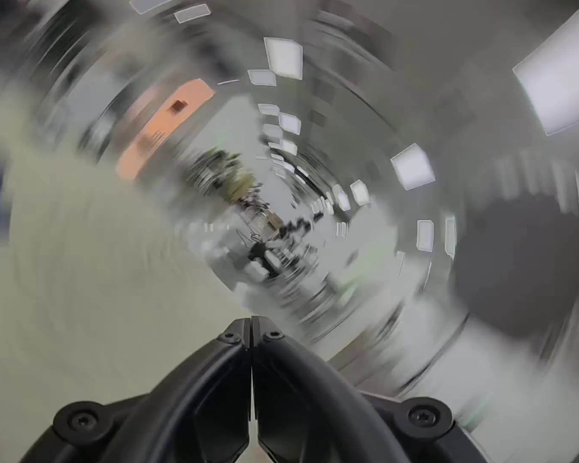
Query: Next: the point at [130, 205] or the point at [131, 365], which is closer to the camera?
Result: the point at [131, 365]
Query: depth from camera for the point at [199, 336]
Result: 67.0 cm
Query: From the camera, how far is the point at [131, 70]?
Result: 200.9 cm
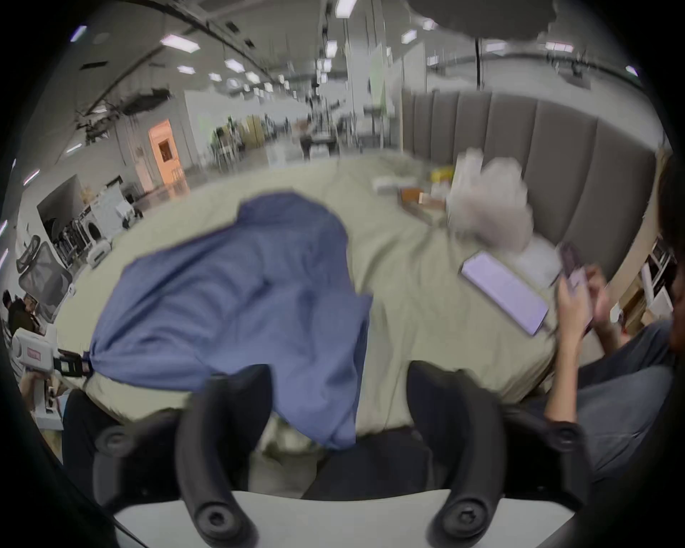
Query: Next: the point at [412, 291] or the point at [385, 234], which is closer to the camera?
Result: the point at [412, 291]
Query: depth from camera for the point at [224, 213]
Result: 54.4 cm
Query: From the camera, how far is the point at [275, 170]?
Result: 86.0 cm
